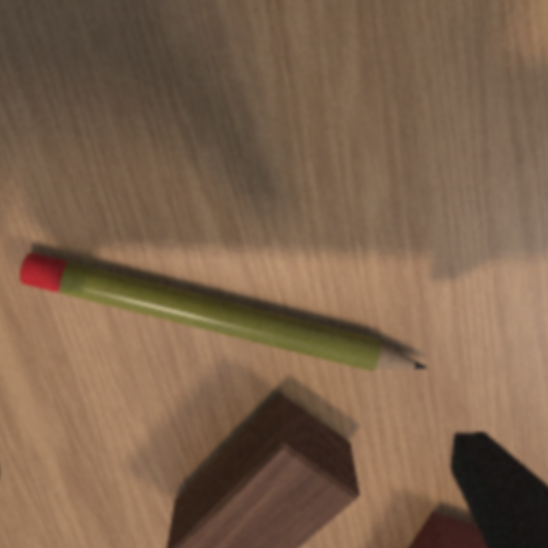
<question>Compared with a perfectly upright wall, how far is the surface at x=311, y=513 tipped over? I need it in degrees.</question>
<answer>90°</answer>
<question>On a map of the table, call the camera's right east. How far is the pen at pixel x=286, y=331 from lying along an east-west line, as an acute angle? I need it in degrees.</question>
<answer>16°</answer>
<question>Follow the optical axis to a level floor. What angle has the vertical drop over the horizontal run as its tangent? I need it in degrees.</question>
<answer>65°</answer>
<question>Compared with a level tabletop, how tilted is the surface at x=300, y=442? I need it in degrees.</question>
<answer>89°</answer>
